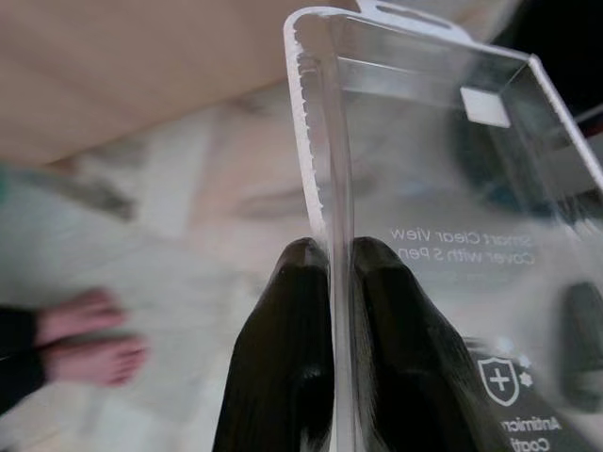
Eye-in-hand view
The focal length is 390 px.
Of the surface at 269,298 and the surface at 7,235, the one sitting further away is the surface at 7,235.
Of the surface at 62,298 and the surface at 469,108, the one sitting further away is the surface at 62,298.
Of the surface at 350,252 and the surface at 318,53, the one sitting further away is the surface at 318,53.
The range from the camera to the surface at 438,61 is 5.9 inches.
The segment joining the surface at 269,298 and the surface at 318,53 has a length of 3.8 inches.
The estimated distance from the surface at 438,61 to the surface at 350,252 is 3.9 inches.
